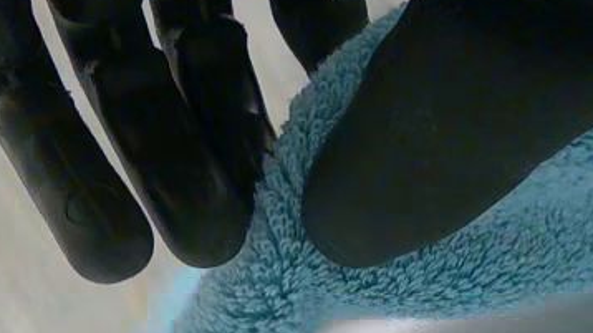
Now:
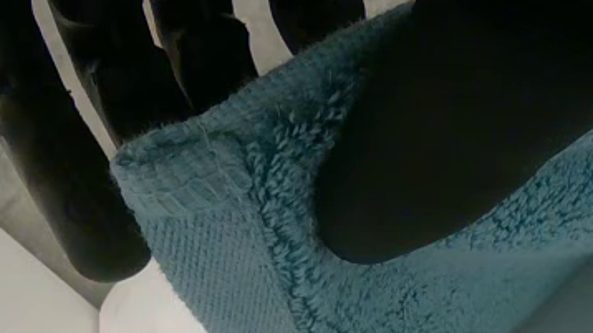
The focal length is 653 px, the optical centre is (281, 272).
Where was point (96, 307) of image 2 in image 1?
out of view
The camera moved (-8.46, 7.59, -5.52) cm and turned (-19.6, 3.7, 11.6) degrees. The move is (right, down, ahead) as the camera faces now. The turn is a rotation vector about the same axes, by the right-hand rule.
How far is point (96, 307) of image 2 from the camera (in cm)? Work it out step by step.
Match in image 1: out of view, so can't triangulate
Estimated depth ≈ 71.4 cm
